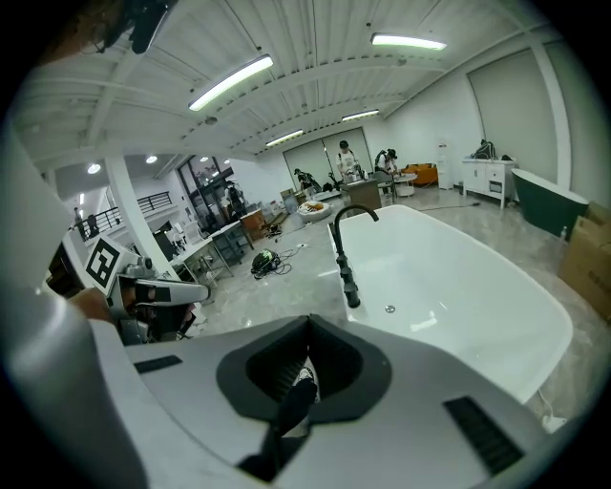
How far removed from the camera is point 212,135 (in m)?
2.432

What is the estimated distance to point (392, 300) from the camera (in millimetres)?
878

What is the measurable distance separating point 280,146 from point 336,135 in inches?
92.13

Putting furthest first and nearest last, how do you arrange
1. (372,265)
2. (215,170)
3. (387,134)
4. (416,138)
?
(215,170), (387,134), (416,138), (372,265)

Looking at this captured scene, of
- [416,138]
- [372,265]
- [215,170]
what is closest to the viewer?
[372,265]

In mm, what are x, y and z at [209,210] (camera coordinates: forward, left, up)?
(6521, 5202, 1875)

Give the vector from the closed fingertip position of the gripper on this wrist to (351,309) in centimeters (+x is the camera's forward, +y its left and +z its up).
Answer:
(36.1, -15.3, -16.7)

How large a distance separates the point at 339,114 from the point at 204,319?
236.10 inches

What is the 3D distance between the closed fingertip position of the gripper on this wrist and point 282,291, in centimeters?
157.9

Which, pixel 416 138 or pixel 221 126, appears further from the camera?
pixel 416 138

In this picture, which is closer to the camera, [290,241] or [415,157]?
[290,241]

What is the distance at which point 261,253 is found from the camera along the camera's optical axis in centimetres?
218.8

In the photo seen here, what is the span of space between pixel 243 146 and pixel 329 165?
3.398 metres

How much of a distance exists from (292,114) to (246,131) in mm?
1270

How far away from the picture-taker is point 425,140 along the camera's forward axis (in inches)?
110.53

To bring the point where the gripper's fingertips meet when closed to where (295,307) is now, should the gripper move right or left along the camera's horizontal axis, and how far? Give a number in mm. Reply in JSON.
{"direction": "left", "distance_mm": 128}

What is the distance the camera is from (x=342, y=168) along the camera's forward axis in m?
2.775

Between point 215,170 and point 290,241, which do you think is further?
point 215,170

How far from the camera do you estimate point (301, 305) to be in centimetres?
131.4

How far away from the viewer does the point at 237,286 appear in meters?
2.038

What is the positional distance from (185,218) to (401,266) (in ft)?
31.458

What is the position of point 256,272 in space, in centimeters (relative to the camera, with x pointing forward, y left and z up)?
(209.2, 80.6, -39.5)

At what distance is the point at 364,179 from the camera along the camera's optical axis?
7.329ft

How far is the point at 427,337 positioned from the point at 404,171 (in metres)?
5.047

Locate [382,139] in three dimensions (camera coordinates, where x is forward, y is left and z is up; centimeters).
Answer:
(455.8, -285.3, 419.4)

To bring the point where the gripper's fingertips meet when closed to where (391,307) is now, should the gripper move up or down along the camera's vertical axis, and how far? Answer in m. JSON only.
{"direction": "down", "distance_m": 0.346}

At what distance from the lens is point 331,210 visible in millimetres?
3860
